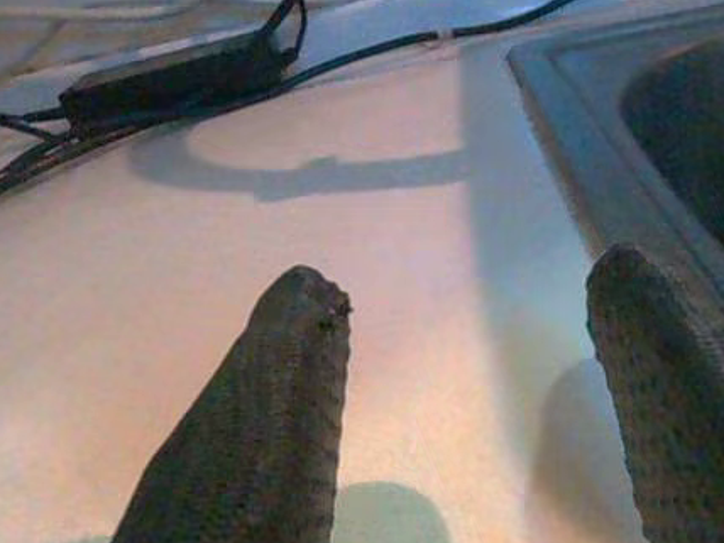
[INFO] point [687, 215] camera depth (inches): 7.6
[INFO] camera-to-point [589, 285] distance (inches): 4.1
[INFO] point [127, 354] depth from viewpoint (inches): 8.3
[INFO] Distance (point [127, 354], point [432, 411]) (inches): 4.0
